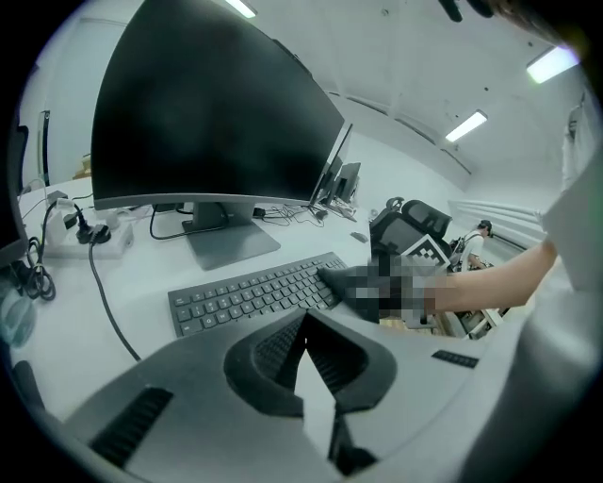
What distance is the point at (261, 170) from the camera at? Approximately 11.4 in.
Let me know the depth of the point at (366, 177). Approximately 133.6 in.
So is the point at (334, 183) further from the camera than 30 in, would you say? Yes.
